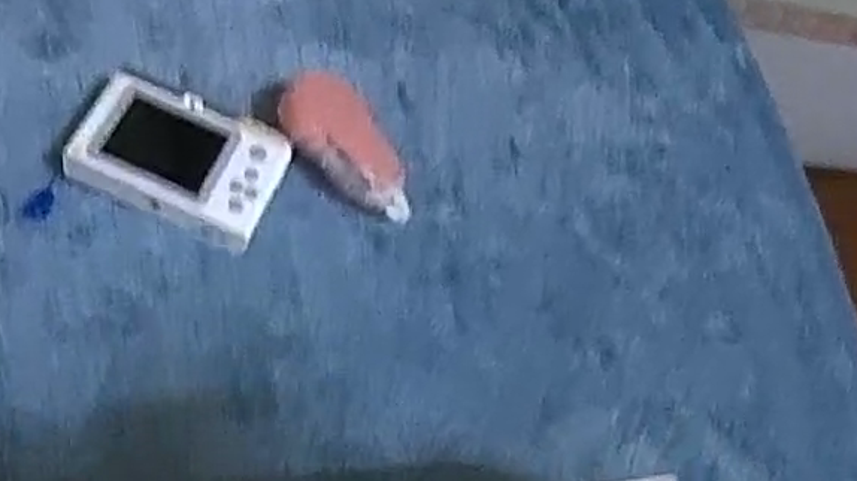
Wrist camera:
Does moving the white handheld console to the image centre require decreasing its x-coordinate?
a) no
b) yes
a) no
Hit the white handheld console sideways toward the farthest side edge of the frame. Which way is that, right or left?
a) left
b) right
b) right
